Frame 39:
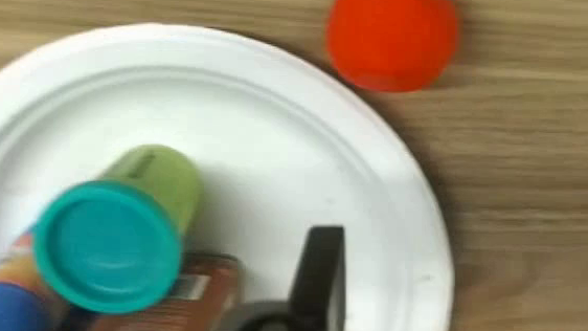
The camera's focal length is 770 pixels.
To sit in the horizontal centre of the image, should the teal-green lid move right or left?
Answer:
right
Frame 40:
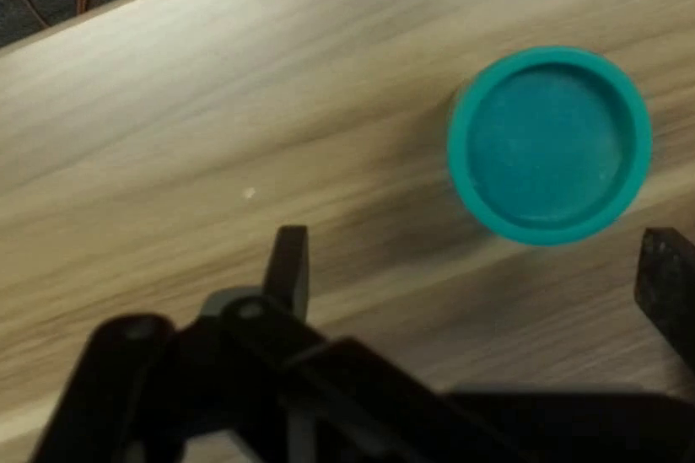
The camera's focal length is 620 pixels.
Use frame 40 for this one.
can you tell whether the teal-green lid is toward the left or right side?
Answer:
right
